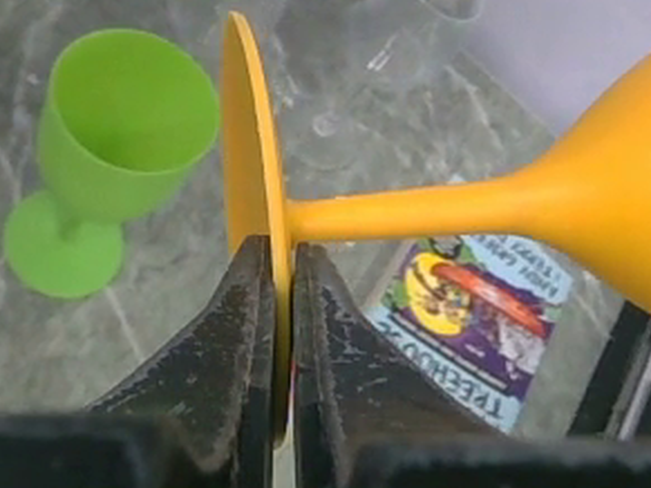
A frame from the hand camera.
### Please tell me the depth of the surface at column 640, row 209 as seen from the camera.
around 154 millimeters

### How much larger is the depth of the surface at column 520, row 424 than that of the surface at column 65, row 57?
around 241 millimeters

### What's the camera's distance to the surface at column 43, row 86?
around 580 millimeters

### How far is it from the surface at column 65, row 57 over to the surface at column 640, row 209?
around 315 millimeters

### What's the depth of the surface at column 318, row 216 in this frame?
around 153 millimeters

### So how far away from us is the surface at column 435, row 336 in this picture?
around 617 millimeters

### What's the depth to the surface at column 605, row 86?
around 794 millimeters

